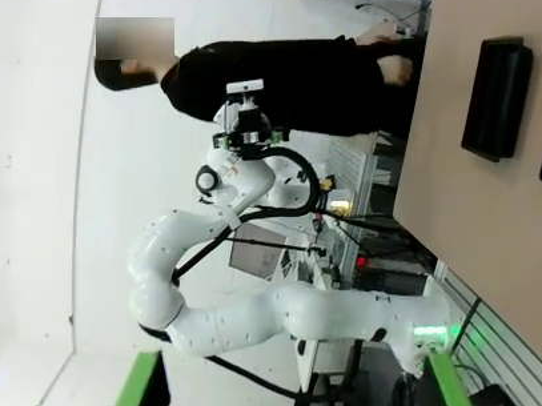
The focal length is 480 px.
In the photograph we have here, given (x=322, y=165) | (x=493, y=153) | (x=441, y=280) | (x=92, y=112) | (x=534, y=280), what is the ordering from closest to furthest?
1. (x=534, y=280)
2. (x=493, y=153)
3. (x=441, y=280)
4. (x=322, y=165)
5. (x=92, y=112)

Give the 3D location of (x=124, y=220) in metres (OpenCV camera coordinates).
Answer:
(-1.120, 0.125, 3.526)

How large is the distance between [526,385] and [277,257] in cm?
260.7

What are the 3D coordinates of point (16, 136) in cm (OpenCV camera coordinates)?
(-194.1, -52.6, 326.4)

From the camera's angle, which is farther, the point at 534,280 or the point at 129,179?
the point at 129,179

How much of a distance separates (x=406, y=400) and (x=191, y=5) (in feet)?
10.079

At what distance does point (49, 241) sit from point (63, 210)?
0.918 ft

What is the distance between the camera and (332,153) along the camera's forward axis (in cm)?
280.6

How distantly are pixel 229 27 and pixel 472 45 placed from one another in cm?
281.2

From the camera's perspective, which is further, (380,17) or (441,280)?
(380,17)

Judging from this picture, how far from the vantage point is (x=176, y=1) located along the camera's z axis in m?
3.260

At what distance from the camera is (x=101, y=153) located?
339.6cm

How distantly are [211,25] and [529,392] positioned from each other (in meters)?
3.237

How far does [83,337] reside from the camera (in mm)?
3674

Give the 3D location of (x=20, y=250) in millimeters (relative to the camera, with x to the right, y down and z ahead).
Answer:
(-2011, 363, 3449)

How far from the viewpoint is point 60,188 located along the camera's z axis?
339.4 cm

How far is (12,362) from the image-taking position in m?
3.306

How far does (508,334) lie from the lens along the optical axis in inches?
30.41

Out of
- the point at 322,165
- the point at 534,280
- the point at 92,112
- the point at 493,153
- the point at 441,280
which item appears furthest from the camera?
the point at 92,112

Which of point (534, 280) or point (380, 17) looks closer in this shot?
point (534, 280)

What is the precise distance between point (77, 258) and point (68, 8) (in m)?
1.926

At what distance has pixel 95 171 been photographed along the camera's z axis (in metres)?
3.417

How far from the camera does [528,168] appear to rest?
1.951 feet
